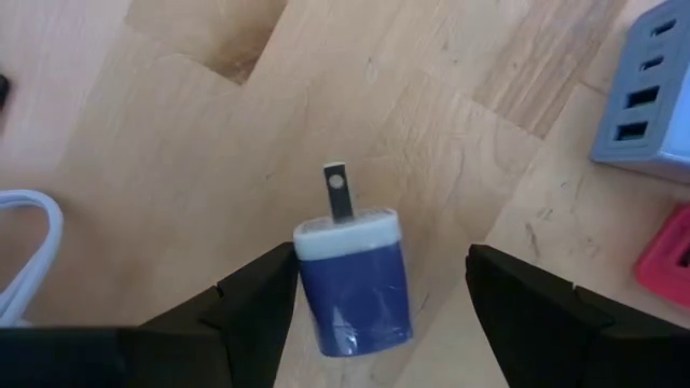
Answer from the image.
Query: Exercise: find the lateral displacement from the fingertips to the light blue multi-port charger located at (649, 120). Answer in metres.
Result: right by 0.070 m
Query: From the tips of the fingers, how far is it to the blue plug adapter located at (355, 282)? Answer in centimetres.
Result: 2.1 cm
